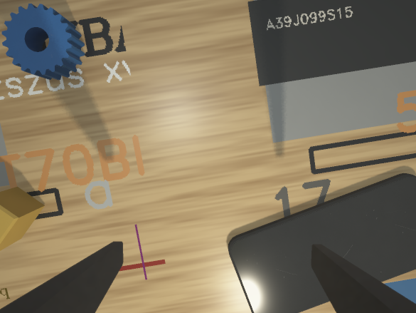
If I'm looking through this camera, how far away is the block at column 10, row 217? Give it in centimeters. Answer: 18.9 cm
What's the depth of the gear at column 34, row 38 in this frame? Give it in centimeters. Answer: 19.8 cm
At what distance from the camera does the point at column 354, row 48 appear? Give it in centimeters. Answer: 21.0 cm
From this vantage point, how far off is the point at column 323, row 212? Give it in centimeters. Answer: 21.4 cm
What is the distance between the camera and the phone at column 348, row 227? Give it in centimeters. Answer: 21.5 cm
